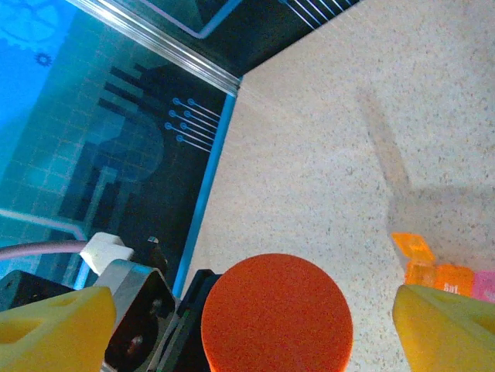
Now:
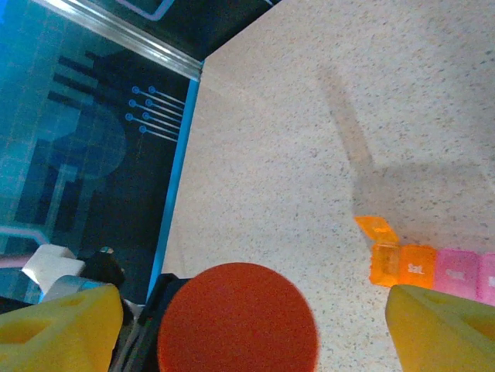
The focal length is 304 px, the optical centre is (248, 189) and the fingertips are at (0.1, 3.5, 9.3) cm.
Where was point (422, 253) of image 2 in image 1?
[459, 273]
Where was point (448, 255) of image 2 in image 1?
[486, 277]
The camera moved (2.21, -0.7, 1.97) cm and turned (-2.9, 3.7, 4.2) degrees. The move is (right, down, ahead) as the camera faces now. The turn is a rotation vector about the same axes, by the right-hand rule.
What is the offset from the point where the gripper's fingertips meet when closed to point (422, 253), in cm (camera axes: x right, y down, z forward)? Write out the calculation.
Match in image 1: (459, 273)
Lens distortion: small, but there's too little parallax to triangulate reliably
Depth by eye ≈ 25.0 cm
Right of the camera ≈ 14.5 cm
Down from the camera ≈ 5.3 cm
Offset = (right, down, depth) - fingertips = (14.5, 5.3, 25.0) - (0.1, 3.5, 9.3) = (14.4, 1.8, 15.7) cm
If I closed now, would that point be between the fingertips? no
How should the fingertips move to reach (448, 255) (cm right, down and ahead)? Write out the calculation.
Match in image 1: (486, 277)
Lens distortion: small
Without the rotation = (486, 277) rotated by (2.9, -3.7, -4.2) degrees = (458, 241)
Shift in y = 241 - 255 = -14 px
Pixels from centre = 241 - 189 = 52 px
Depth = (focal length * move down - pixels from centre * move ahead) / shift = (304 * (-0.7) - 52 * 1.97) / (-14) = (-212.8 - 102.44) / (-14) = -315.24 / (-14) = 22.5 cm
Right of the camera ≈ 15.0 cm
Down from the camera ≈ 5.0 cm
Offset = (right, down, depth) - fingertips = (15.0, 5.0, 22.5) - (0.1, 3.5, 9.3) = (14.9, 1.5, 13.2) cm
If I closed now, would that point be between the fingertips? no
